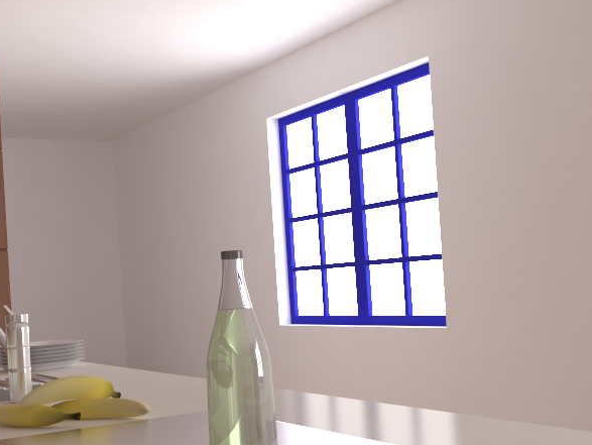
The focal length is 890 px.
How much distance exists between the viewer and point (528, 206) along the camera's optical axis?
419 centimetres

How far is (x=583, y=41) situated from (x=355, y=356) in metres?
2.32

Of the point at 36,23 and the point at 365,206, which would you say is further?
the point at 365,206

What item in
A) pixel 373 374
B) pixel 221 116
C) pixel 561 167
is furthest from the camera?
pixel 221 116

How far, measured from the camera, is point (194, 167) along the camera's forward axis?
724 cm

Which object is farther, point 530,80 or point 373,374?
point 373,374

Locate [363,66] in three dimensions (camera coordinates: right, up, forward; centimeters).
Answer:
(39, 90, 526)

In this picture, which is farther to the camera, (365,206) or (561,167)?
(365,206)

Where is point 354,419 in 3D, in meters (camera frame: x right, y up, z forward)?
(0.08, -0.28, 1.26)

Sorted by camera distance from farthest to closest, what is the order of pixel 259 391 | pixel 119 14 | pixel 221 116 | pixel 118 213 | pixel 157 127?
pixel 118 213 → pixel 157 127 → pixel 221 116 → pixel 119 14 → pixel 259 391

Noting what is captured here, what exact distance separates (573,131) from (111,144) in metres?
5.69

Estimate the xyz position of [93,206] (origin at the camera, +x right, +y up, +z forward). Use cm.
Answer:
(-196, 16, 862)

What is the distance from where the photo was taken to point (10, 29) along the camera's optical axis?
4981 millimetres

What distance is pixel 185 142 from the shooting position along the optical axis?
290 inches

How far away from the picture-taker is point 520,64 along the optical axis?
4.23 m

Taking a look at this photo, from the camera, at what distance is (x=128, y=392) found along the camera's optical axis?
178cm

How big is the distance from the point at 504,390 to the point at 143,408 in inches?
128

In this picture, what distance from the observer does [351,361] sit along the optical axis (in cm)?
542

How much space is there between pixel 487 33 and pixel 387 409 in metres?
3.38

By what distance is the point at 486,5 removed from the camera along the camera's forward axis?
14.5 ft

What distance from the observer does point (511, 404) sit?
4295 mm

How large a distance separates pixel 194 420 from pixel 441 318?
3.69 m

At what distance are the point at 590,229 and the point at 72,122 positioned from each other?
5.07 m
